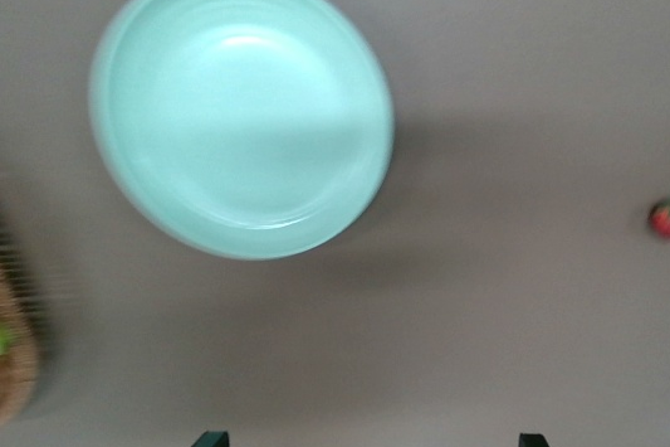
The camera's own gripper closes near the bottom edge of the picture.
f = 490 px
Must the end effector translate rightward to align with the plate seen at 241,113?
No.
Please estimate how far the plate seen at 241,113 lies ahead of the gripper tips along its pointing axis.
207 millimeters.
